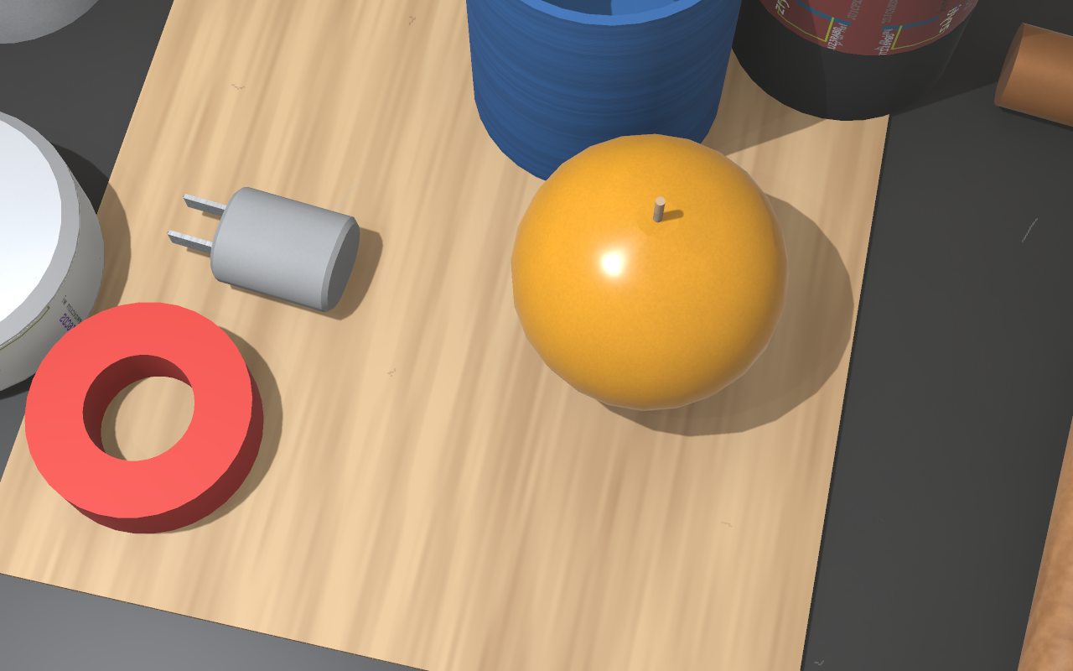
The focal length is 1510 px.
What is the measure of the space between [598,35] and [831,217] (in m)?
0.119

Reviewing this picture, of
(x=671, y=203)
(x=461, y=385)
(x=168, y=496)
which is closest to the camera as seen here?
(x=671, y=203)

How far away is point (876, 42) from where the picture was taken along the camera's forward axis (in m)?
0.443

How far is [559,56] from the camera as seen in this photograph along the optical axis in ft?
1.336

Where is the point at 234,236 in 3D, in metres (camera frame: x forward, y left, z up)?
(0.447, 0.089, 0.029)

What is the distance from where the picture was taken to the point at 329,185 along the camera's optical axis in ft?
1.575

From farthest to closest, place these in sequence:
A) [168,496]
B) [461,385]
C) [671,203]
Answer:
[461,385]
[168,496]
[671,203]

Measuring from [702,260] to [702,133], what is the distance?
3.78 inches

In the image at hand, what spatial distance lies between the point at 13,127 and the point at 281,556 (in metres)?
0.150

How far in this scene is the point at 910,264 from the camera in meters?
0.472

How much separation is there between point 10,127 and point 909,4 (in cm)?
26.3

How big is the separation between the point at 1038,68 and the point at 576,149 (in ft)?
0.481

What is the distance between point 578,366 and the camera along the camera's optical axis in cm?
40.9

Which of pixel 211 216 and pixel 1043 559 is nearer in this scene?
pixel 1043 559

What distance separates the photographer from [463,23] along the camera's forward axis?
1.644ft

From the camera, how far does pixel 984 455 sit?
1.477 feet

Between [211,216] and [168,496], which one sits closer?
[168,496]

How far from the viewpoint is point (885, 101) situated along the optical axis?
0.479 meters

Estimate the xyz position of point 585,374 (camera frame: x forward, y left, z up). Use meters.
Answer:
(0.411, -0.013, -0.011)

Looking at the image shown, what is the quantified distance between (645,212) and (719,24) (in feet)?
0.196

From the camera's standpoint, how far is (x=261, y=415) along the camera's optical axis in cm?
45.0

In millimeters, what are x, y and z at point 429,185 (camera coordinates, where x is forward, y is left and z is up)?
(480, 34, 47)

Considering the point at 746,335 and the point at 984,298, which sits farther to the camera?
the point at 984,298
